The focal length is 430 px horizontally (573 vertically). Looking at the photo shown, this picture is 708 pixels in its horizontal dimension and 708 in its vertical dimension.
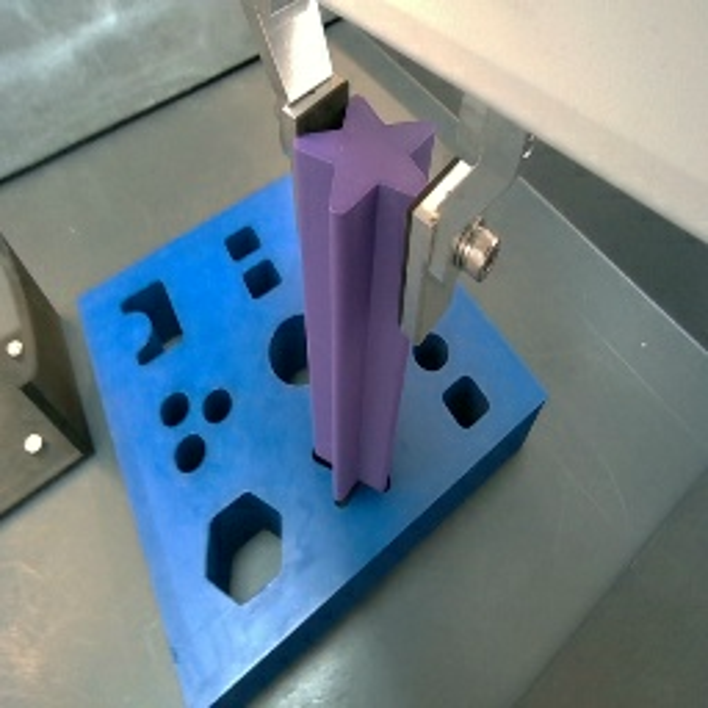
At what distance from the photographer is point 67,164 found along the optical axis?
452 millimetres

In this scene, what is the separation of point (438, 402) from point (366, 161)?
156 millimetres

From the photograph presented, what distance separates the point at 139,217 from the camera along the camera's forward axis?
0.412 meters

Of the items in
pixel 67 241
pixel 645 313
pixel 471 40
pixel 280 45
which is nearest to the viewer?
pixel 471 40

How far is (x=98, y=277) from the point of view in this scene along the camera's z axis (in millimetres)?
380

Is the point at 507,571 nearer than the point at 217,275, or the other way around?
the point at 507,571

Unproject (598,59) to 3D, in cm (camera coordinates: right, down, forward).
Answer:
(4.0, -3.5, 6.7)

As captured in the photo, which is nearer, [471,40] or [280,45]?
[471,40]

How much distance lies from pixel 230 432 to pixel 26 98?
39.8cm

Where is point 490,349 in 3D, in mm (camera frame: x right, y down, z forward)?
(92, -2, 275)

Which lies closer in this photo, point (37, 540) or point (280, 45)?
point (280, 45)

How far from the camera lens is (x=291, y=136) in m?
0.133

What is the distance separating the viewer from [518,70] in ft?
0.248

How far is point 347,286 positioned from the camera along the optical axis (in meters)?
0.134

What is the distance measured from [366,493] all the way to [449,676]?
3.58 inches

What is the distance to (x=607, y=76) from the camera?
6.7 centimetres

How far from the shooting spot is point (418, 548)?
271mm

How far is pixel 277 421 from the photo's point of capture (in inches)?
10.14

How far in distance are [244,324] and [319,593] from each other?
139 millimetres

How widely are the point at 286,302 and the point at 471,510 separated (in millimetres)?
161

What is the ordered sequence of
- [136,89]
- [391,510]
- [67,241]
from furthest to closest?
[136,89], [67,241], [391,510]

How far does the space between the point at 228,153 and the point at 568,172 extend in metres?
0.330

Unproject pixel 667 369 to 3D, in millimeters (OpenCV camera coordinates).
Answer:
(241, 9, 321)
